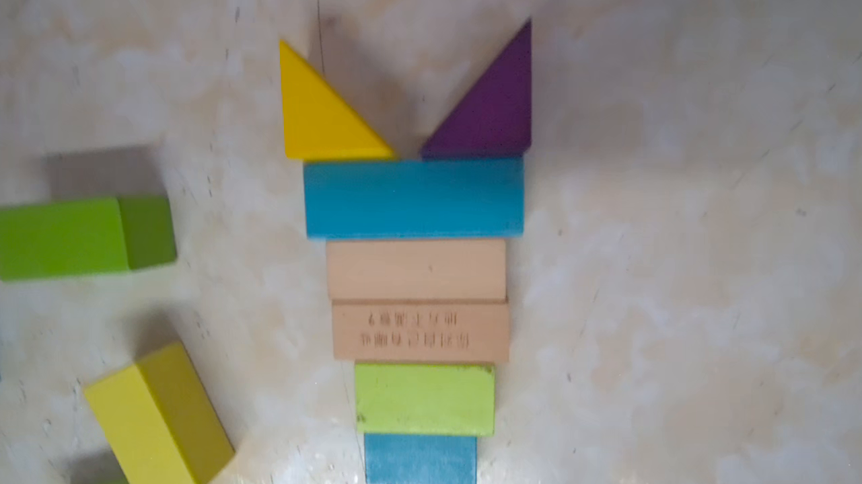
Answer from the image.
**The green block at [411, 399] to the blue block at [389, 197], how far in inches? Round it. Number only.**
3

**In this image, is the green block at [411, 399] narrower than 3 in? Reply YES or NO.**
YES

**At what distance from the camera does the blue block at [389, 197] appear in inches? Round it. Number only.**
7

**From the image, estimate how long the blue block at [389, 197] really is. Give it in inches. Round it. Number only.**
3

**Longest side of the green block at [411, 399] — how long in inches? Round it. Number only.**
2

